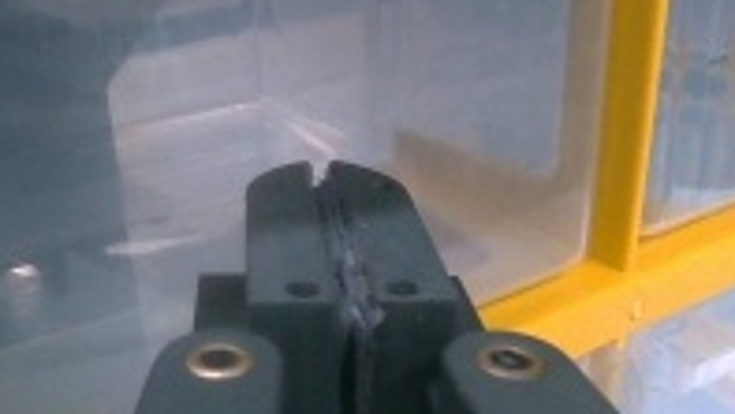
lens-to-surface at [389, 356] distance (inches) = 3.3
nearest pick (the surface at [557, 300], the surface at [471, 337]) = surface at [471, 337]
measured depth of the surface at [587, 348] (inches) = 5.6
camera range to the surface at [289, 303] (inches) = 3.3
the surface at [699, 207] rearward offset from the surface at [322, 274] (inches) = 3.3
